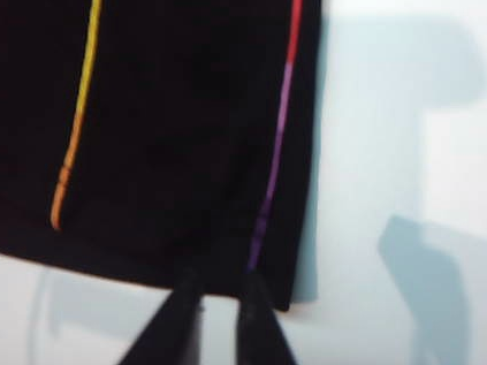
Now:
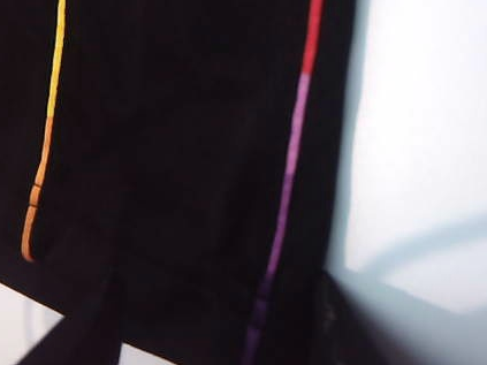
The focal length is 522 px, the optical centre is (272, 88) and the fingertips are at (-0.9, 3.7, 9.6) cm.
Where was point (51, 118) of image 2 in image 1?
[80, 113]
